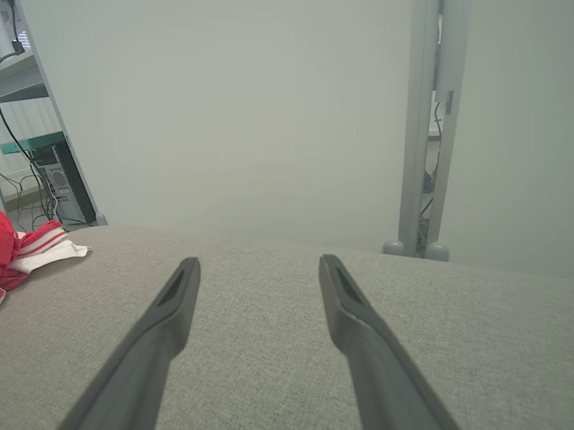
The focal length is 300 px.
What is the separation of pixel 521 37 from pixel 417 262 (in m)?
0.343

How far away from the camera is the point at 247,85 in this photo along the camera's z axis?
58.3 cm

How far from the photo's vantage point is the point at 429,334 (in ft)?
0.655

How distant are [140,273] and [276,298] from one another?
0.544 ft

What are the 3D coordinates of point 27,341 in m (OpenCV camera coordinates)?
(-0.216, 0.105, 0.214)

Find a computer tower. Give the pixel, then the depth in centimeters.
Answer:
(58, 180), 147.8 centimeters

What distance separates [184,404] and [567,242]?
22.97 inches

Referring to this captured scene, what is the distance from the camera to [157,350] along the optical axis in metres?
0.066

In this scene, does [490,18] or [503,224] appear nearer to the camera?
[490,18]

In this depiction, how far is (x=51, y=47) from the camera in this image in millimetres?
753

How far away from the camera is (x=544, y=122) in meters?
0.441

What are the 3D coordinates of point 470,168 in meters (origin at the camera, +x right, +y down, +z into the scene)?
(0.285, -0.071, 0.497)

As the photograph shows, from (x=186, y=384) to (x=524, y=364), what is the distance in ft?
0.654

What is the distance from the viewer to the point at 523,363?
6.89 inches

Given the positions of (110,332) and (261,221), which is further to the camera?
(261,221)

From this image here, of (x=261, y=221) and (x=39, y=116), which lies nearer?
(x=261, y=221)

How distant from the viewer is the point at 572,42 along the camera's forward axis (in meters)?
0.400

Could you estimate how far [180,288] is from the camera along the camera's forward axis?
83 millimetres
